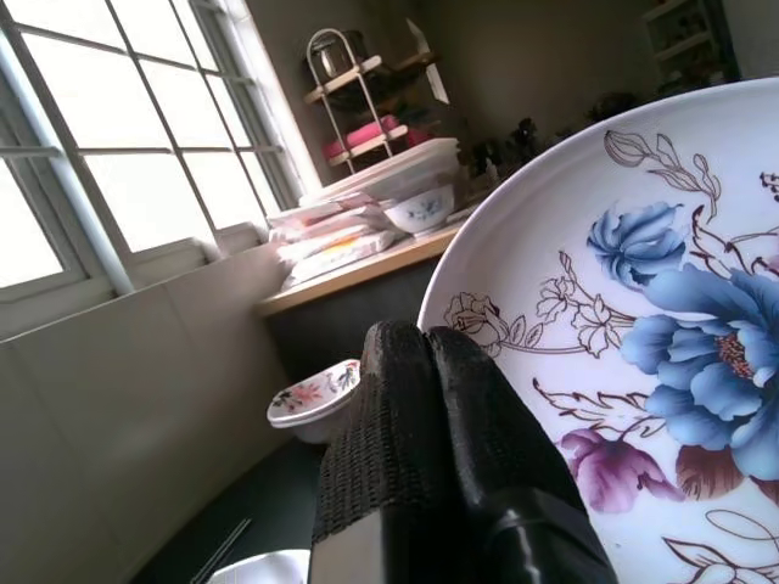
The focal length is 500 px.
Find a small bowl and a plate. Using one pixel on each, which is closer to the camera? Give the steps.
Small bowl: pixel (420, 213), depth ≈ 74.6 cm
Plate: pixel (612, 276), depth ≈ 14.6 cm
Depths: 14.6 < 74.6
Closer to the camera: plate
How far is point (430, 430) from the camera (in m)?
0.068
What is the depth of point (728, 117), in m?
0.134
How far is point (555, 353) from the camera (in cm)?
14.7
